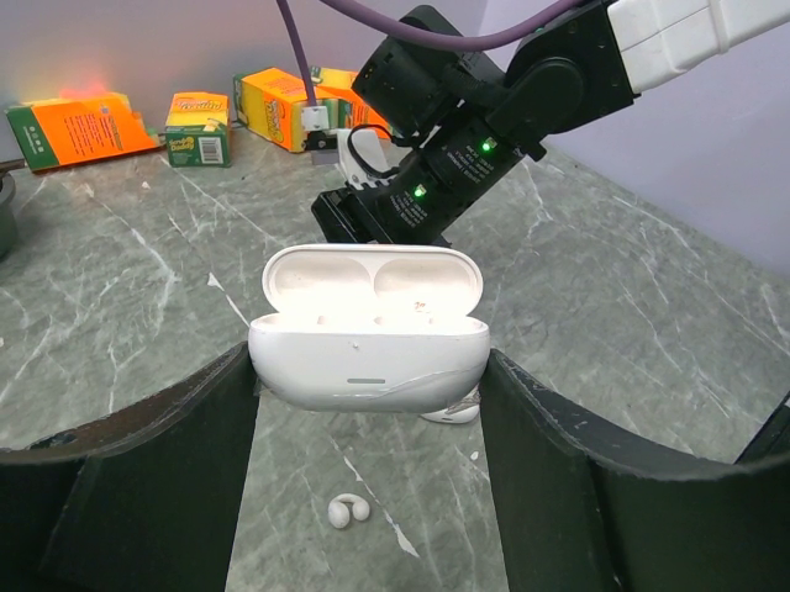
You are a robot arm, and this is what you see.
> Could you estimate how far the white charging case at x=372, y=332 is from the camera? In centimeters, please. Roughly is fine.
13
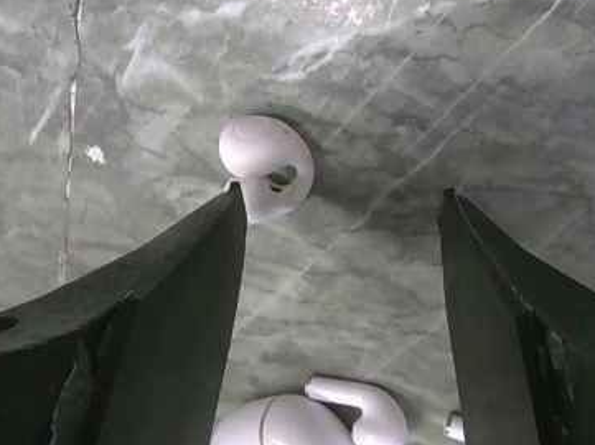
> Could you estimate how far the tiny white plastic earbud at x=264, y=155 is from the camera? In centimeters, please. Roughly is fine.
15
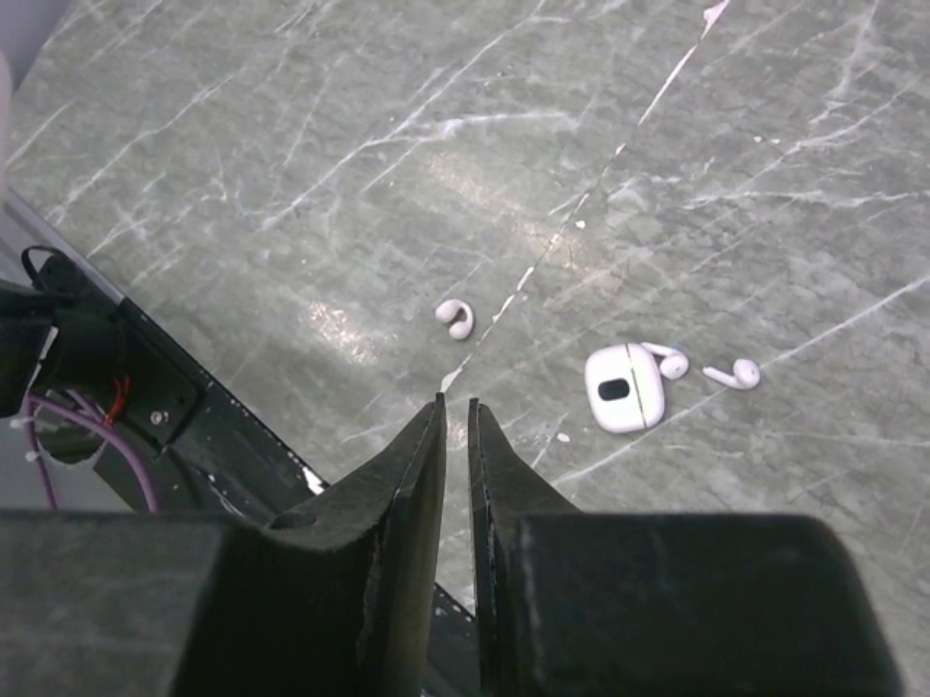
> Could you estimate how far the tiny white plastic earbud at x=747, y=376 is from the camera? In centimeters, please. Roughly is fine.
34
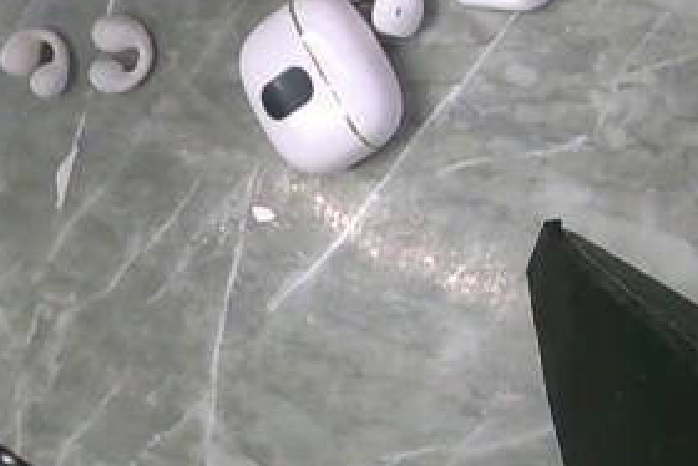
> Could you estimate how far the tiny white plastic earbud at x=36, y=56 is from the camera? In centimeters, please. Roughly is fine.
37
